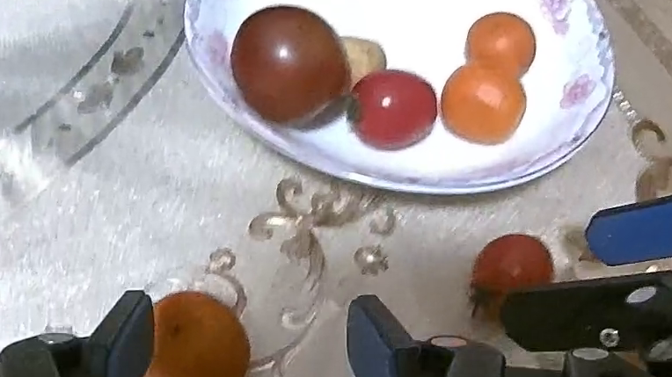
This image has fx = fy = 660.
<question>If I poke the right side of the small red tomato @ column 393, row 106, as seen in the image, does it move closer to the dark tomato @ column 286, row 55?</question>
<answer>yes</answer>
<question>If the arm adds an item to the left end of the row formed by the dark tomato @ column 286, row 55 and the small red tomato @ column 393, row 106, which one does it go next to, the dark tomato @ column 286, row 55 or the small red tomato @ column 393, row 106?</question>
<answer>the dark tomato</answer>
